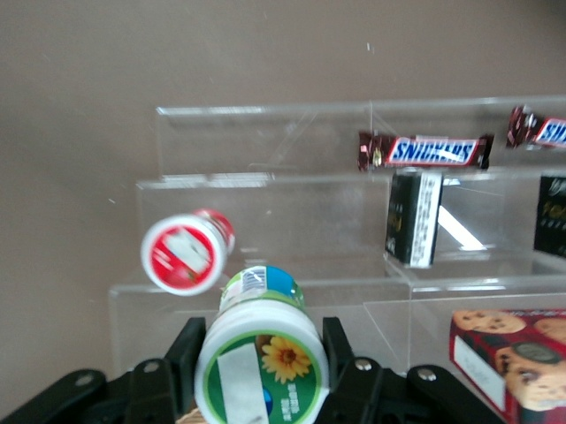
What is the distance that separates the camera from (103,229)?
0.40m

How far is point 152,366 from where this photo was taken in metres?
0.10

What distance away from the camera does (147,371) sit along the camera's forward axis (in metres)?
0.10

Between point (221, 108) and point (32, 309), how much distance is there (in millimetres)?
333

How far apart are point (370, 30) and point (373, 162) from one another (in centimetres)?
15.9

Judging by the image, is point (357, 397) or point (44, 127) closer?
point (357, 397)

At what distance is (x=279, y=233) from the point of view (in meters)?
0.38

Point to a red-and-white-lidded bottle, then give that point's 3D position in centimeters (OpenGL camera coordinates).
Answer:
(187, 253), at (-6.8, -2.8, -23.3)

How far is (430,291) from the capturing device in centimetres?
27.5

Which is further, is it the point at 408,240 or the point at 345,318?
the point at 345,318

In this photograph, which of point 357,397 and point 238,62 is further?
point 238,62

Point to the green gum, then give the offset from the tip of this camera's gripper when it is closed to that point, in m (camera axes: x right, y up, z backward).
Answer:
[260,364], offset (0.000, -0.005, 0.025)

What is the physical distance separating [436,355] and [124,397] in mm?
252

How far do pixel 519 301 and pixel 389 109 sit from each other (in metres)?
0.24

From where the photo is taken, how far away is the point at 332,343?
12.2cm

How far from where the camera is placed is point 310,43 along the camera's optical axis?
1.272 ft

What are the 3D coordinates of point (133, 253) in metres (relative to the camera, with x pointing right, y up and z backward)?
(-0.183, -0.048, -0.404)

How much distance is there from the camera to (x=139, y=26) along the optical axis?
0.38 m

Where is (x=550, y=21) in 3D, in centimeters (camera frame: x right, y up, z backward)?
(30.6, 22.2, -39.3)
